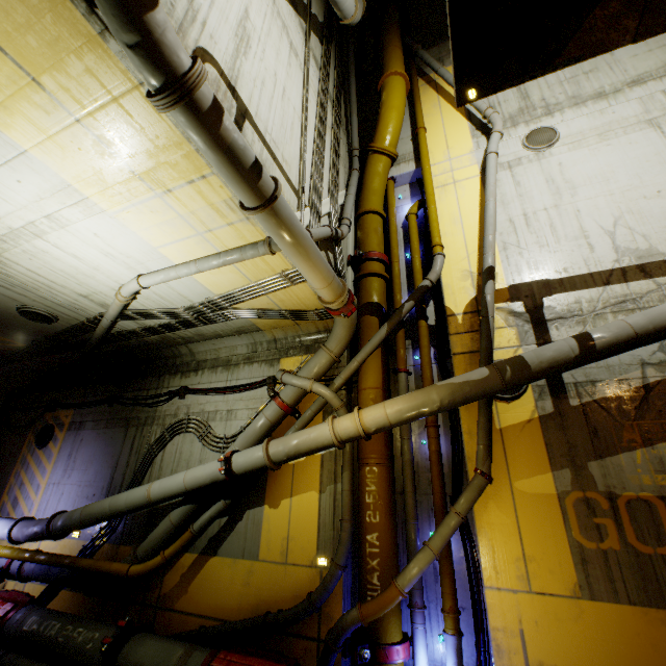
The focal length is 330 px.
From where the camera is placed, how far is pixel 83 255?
6336 millimetres

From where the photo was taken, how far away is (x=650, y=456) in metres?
5.22

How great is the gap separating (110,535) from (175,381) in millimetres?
4125

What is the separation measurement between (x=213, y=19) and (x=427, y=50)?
35.6 feet

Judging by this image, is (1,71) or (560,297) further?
(560,297)

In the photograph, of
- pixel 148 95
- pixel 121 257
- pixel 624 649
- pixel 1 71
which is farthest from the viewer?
pixel 121 257

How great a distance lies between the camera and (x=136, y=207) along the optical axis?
17.1 feet

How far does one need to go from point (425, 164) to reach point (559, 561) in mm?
9198

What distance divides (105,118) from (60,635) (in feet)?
30.4

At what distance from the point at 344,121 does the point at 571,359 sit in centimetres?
1015

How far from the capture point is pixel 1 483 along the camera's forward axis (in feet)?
36.9

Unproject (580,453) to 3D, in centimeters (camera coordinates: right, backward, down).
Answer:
(414, -558, 201)

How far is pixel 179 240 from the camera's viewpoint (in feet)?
19.3

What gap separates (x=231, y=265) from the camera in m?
6.48

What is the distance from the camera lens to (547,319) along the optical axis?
667 centimetres

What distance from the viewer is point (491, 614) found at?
517 cm

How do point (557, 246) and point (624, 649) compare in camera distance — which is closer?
point (624, 649)

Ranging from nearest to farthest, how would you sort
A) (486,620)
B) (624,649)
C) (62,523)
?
(624,649), (486,620), (62,523)

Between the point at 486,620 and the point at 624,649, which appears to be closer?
the point at 624,649

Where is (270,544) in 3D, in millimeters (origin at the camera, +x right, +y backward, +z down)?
(-1310, -6930, 4407)

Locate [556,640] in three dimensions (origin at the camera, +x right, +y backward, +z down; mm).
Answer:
(3210, -4789, 4422)

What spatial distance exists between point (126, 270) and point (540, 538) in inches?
349

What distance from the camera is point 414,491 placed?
6.39 m
